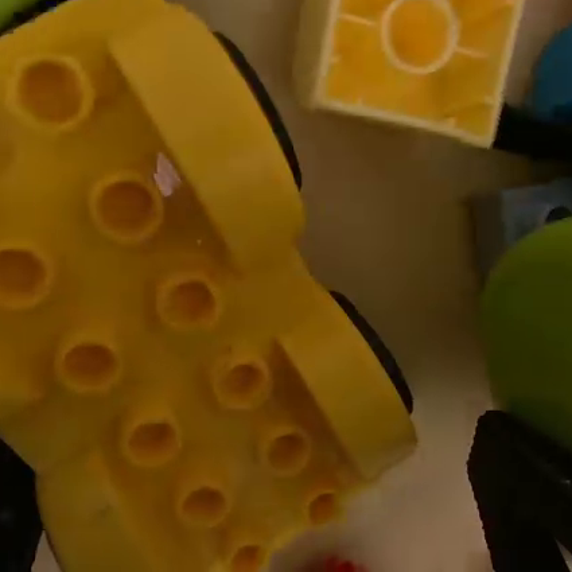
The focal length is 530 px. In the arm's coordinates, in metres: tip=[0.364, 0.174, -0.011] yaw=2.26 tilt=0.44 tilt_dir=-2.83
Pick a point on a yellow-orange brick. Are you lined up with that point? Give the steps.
Yellow-orange brick: at (419, 27)
Going straight down, the gripper lands at: (264, 444)
Offset right in the picture ≈ 0.026 m
Offset up in the picture ≈ 0.074 m
Picture right, in the arm's axes = (cos(yaw), sin(yaw)) = (cos(2.26), sin(2.26)) = (-0.636, 0.772)
Picture up, in the arm's axes = (-sin(yaw), cos(yaw)) = (-0.772, -0.636)
Move = offset right × picture right + offset up × picture up = 0.026 × (-0.636, 0.772) + 0.074 × (-0.772, -0.636) = (-0.074, -0.027) m
Goal = tip + move = (0.364, 0.174) + (-0.074, -0.027) = (0.290, 0.147) m
Distance to move = √((-0.074)² + (-0.027)²) = 0.079 m
Lined up (within 0.02 m)? 0.079 ≥ 0.02, so no
